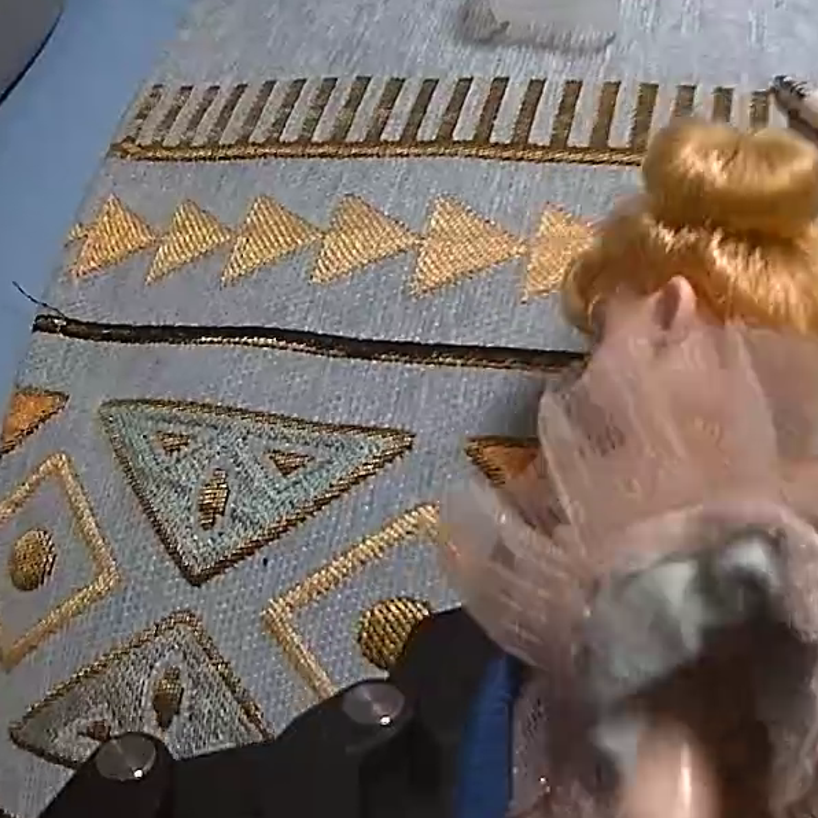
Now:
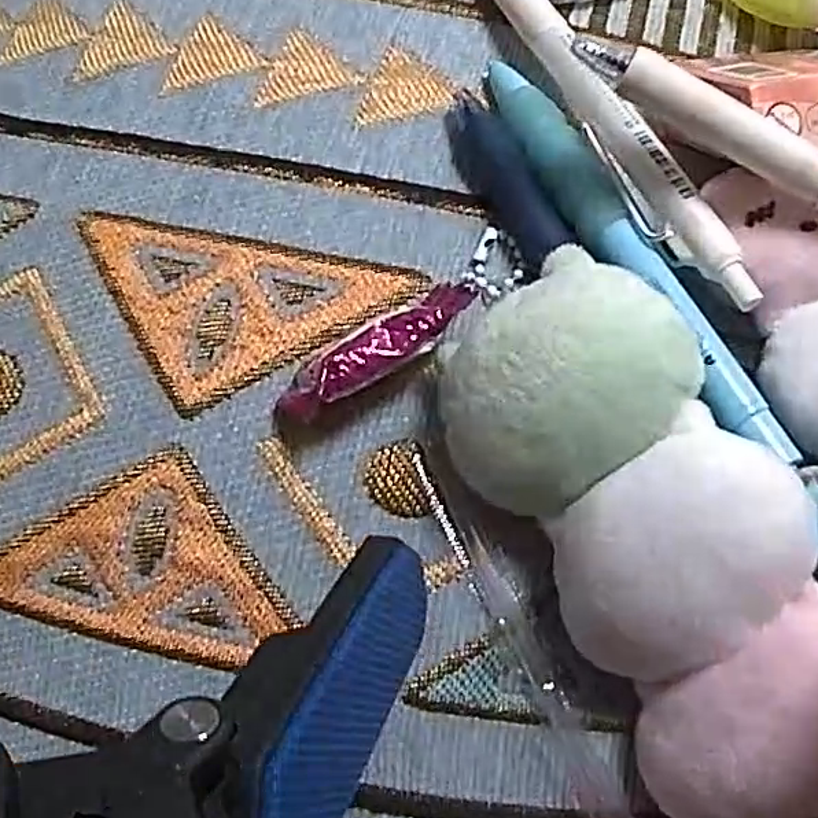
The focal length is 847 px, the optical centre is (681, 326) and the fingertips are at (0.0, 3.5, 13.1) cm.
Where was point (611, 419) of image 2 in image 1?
out of view
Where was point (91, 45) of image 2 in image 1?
[423, 251]
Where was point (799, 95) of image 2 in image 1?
out of view
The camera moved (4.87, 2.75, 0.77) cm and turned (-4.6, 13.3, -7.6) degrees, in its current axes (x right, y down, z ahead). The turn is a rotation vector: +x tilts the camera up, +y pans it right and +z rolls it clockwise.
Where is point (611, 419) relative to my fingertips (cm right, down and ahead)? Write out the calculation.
Match in image 1: out of view, so can't triangulate
Depth by eye ≈ 14.0 cm
Right of the camera = (x − centre x) × depth ÷ focal length = (611 − 681) × 14.0 ÷ 847 = -1.2 cm
Down from the camera = (y − centre y) × depth ÷ focal length = (419 − 326) × 14.0 ÷ 847 = 1.5 cm
Offset = (right, down, depth) − fingertips = (-1.2, 1.5, 14.0) − (0.0, 3.5, 13.1) = (-1.2, -2.0, 0.9) cm
Between the fingers? maybe
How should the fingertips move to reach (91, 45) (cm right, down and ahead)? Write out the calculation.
Match in image 1: (423, 251)
Lens distortion: too large to triangulate
Depth by eye ≈ 16.9 cm
Right of the camera ≈ -15.1 cm
Down from the camera ≈ -7.2 cm
Offset = (right, down, depth) − fingertips = (-15.1, -7.2, 16.9) − (0.0, 3.5, 13.1) = (-15.1, -10.7, 3.8) cm
Between the fingers? no
